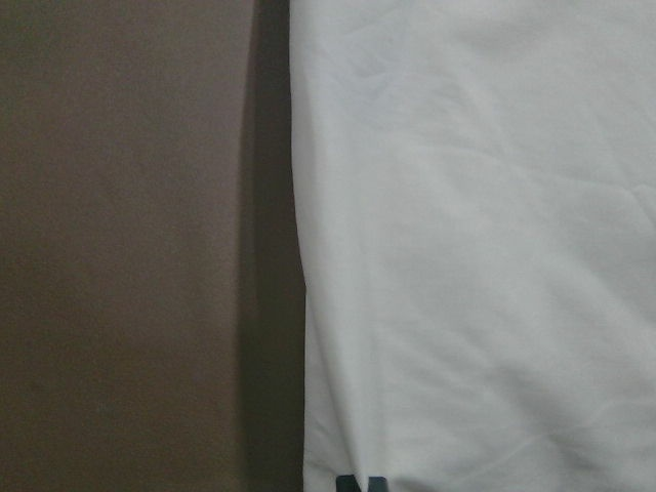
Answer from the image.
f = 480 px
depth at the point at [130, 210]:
0.159 m.
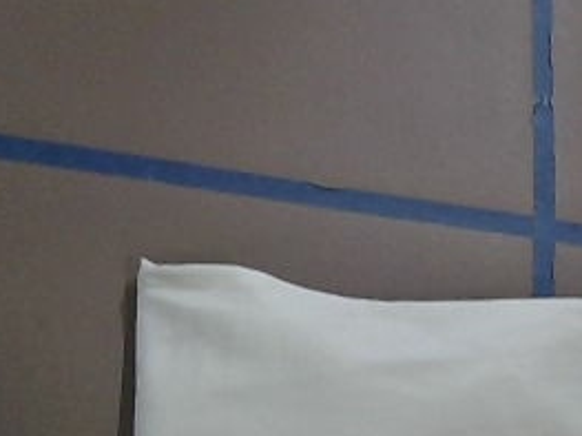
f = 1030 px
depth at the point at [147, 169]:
0.417 m.
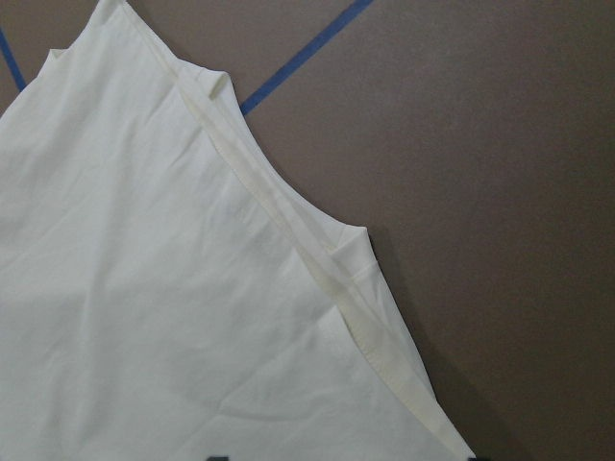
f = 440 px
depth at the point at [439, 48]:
0.281 m.
